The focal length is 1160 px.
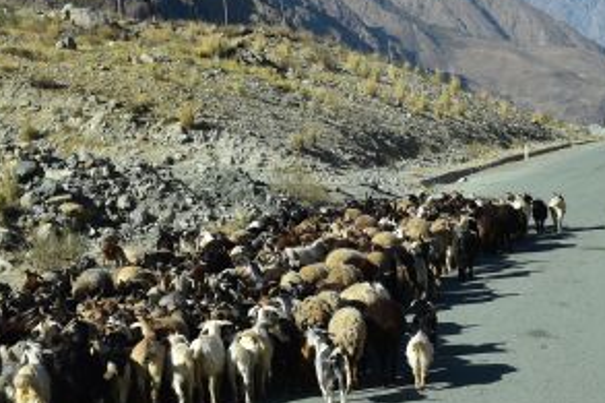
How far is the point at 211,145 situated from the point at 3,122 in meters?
5.31

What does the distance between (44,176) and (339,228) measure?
726 centimetres

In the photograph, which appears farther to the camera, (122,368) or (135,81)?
(135,81)

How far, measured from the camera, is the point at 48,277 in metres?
16.0

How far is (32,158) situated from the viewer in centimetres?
2347

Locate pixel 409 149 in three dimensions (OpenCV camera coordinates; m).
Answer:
(3.67, -1.76, 39.44)

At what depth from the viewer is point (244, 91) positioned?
123ft

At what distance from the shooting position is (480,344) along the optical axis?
12.1 meters

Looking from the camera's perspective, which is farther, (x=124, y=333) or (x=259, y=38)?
(x=259, y=38)

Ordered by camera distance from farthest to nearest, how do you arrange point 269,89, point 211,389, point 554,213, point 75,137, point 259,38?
point 259,38 > point 269,89 > point 75,137 > point 554,213 > point 211,389

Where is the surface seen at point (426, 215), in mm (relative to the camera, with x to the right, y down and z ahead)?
(2015, 235, 18776)

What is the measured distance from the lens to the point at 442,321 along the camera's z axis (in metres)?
13.5

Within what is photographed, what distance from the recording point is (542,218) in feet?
69.0

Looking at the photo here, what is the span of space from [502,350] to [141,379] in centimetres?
371

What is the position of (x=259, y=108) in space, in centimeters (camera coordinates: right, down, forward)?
(-134, -288, 3602)

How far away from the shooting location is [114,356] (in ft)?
33.9

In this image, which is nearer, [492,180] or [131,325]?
[131,325]

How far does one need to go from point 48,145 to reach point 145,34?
61.2 ft

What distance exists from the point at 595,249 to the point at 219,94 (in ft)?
64.2

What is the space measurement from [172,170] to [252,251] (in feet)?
30.8

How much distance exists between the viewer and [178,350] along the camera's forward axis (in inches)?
399

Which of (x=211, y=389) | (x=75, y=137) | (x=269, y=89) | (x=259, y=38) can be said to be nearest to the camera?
(x=211, y=389)

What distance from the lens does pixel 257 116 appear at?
34835 mm
